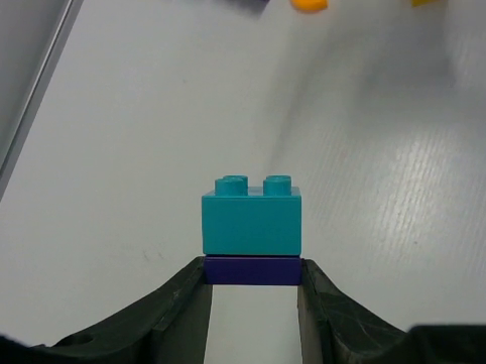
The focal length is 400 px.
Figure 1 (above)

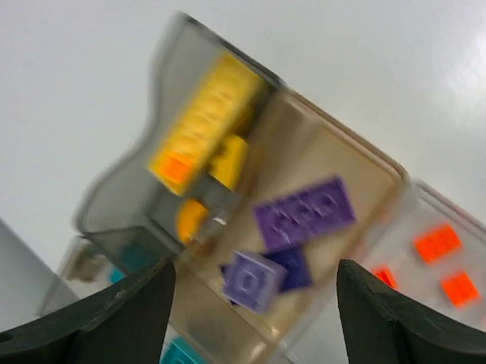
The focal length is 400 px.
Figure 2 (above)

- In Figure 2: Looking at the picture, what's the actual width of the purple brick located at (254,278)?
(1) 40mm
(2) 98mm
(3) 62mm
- 1
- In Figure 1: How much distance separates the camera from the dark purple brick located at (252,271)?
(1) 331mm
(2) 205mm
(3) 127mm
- 3
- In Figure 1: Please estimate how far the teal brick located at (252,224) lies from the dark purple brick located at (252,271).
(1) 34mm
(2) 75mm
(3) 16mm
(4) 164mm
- 3
